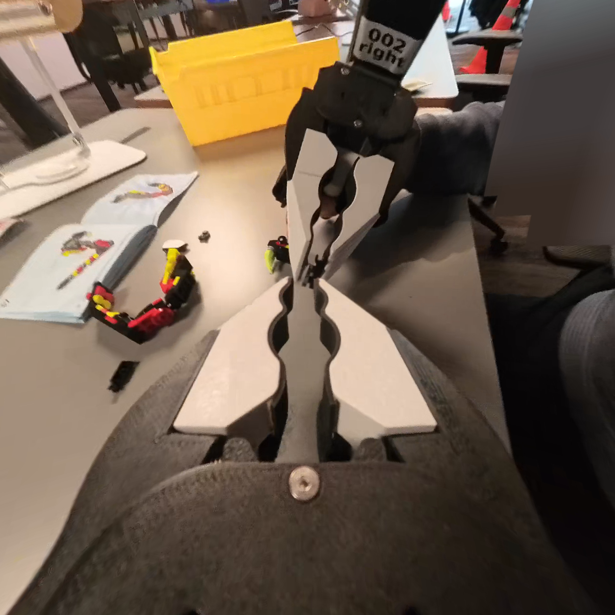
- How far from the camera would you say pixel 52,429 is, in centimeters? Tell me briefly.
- Along the camera's viewing axis, pixel 52,429 is 16.7 centimeters out.
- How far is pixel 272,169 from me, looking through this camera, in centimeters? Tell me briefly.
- Measured from the camera, pixel 272,169 is 37.5 centimeters away.
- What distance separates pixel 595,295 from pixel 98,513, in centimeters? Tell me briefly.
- The distance from pixel 595,295 to pixel 98,513 is 38.1 centimeters.
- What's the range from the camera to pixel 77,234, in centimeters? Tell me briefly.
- The distance between the lens and pixel 77,234 is 28.0 centimeters.
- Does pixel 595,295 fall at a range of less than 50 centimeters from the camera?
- Yes.
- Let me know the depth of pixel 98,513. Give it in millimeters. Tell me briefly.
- Relative to the camera, pixel 98,513 sits at a depth of 49 millimeters.
